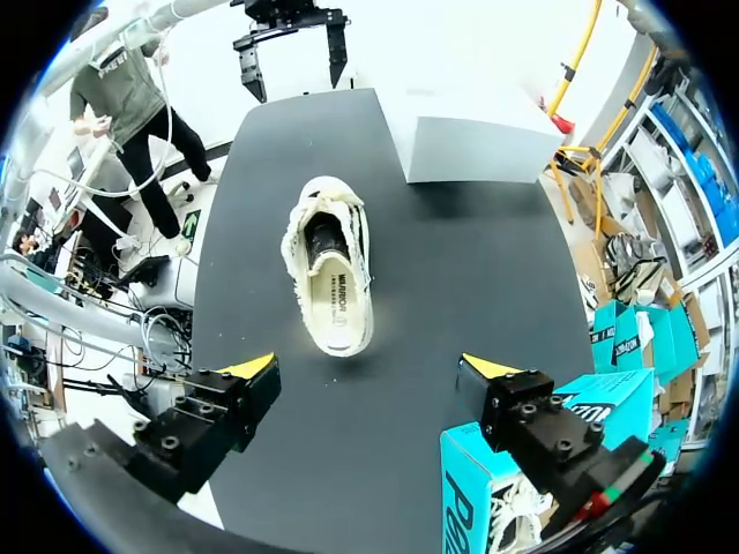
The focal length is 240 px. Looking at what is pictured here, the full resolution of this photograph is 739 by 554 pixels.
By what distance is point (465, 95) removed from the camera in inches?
11.47

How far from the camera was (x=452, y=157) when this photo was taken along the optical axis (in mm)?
342

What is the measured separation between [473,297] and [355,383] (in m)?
0.202

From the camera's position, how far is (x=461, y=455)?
0.187 metres

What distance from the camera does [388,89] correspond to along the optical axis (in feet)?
1.238

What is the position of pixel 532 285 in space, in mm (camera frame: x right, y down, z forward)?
(262, 18, 330)

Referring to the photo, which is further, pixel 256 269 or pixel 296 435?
pixel 256 269

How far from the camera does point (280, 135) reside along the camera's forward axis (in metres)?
0.457

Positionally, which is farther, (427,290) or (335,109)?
(335,109)

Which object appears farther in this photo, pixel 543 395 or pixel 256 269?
pixel 256 269

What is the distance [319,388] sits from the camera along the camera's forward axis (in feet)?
0.937

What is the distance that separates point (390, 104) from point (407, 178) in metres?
0.169

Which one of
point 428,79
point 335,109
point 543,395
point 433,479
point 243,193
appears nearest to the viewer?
point 543,395

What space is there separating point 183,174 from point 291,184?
1880 millimetres

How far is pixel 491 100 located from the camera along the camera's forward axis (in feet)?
0.957

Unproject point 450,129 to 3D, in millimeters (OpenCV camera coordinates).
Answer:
(113, -204, 285)

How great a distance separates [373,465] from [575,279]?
455mm

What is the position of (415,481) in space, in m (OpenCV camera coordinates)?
(0.060, 0.280, 0.235)

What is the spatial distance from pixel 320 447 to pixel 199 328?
256 millimetres

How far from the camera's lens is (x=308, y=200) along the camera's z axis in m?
0.292

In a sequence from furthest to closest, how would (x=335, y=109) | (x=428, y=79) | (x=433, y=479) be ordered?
(x=335, y=109) > (x=428, y=79) > (x=433, y=479)

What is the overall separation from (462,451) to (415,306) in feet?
0.648

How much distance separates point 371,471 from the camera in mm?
243
